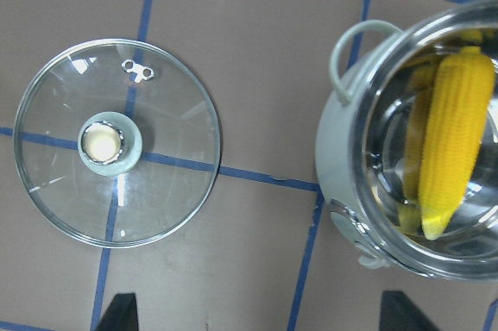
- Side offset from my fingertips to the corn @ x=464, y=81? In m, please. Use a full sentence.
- The left-right offset of the corn @ x=464, y=81 with respect to the end effector is 0.198m right.
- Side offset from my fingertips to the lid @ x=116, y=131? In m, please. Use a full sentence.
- The left-right offset of the lid @ x=116, y=131 with respect to the end effector is 0.131m left.
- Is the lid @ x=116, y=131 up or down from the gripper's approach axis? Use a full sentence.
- In the end effector's frame, the vertical direction toward the lid @ x=116, y=131 is up.
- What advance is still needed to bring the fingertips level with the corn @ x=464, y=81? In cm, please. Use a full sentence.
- Along the gripper's pointing direction, the corn @ x=464, y=81 lies ahead of the fingertips by 23.9cm.
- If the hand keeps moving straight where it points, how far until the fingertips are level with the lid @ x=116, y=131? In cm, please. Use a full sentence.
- Ignoring sideways offset, the lid @ x=116, y=131 is ahead of the fingertips along the gripper's pointing direction by 26.4cm.
